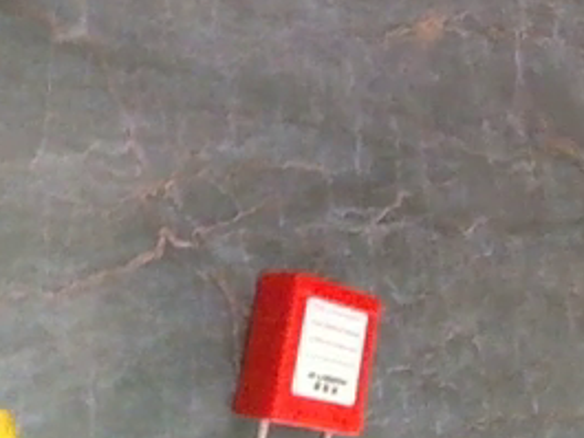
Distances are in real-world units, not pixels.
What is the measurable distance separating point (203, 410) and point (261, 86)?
0.349 ft

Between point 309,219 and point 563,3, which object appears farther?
point 563,3

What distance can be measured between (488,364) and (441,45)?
133 millimetres

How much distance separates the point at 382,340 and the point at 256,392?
0.221ft

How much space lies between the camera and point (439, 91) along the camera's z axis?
352mm

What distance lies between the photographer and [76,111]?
0.249 meters

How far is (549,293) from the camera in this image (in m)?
0.392

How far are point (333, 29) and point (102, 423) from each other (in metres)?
0.158

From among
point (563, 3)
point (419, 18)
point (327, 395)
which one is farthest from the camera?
point (563, 3)

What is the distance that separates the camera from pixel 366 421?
1.034 feet

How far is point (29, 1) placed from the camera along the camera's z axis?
0.242 m

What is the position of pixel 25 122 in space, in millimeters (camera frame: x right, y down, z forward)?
(-73, -27, 239)

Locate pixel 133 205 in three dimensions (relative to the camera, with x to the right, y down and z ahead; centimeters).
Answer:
(-4.7, -0.4, 26.0)

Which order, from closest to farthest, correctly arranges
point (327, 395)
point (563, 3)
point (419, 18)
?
point (327, 395)
point (419, 18)
point (563, 3)

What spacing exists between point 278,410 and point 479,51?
0.615ft

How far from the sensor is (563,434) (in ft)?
1.280

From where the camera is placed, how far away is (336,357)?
0.281 meters

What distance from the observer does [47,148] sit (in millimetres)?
243

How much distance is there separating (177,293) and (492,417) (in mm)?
160

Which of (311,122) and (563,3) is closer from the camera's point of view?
(311,122)

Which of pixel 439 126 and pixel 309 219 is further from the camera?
pixel 439 126

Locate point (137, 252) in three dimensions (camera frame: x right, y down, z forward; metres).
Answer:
(-0.045, 0.009, 0.260)

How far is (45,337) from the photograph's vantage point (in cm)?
24.1
